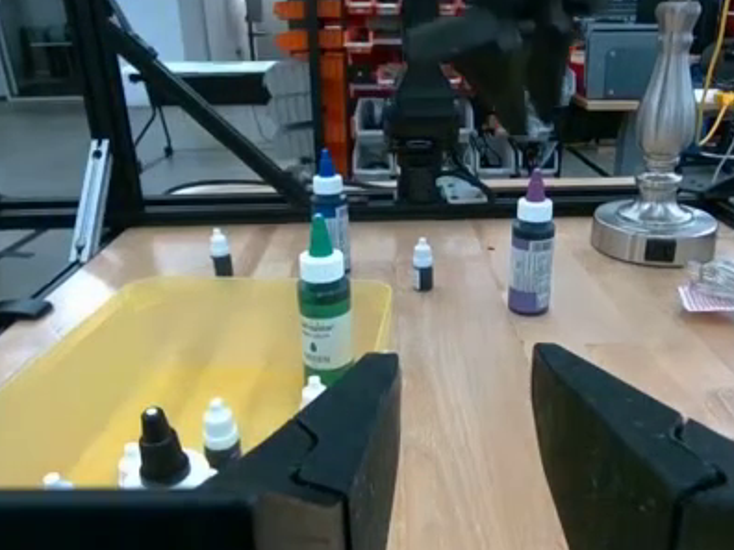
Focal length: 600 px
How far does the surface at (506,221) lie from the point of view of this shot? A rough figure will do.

72 cm

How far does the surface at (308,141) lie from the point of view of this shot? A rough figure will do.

276 cm

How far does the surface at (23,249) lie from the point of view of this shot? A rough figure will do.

321 cm

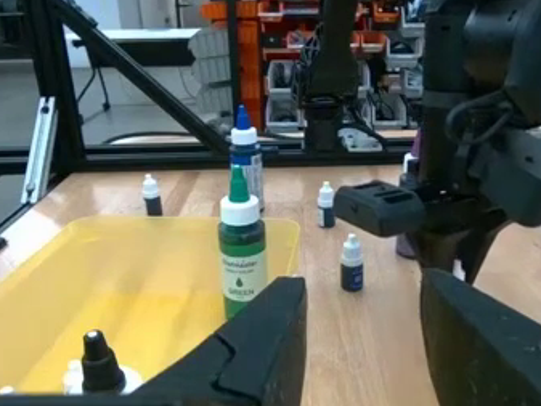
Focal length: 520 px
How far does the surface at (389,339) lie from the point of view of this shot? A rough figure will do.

37 cm

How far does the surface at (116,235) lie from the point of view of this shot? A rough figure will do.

44 cm

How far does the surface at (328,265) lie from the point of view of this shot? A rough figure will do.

47 cm

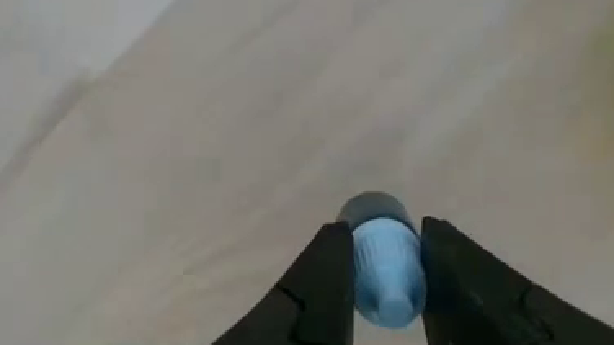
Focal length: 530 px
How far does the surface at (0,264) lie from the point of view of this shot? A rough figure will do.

17 cm

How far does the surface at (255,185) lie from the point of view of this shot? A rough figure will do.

17 cm

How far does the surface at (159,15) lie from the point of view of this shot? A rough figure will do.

16 cm

